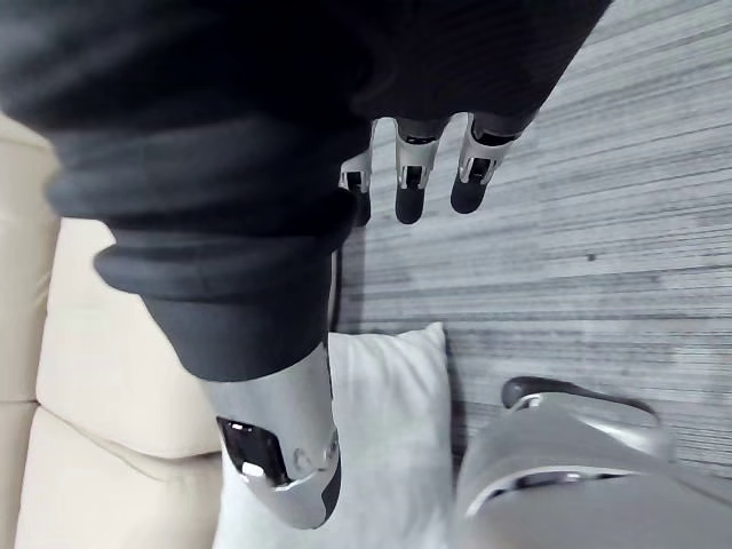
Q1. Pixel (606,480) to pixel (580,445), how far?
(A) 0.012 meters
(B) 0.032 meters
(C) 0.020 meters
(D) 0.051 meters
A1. D

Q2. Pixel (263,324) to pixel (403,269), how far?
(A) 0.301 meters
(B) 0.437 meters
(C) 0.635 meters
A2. C

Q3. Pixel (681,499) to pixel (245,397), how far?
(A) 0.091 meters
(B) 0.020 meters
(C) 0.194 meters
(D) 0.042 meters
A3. C

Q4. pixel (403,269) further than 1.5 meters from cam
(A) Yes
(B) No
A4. B

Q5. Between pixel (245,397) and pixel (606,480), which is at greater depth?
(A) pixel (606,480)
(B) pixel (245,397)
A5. A

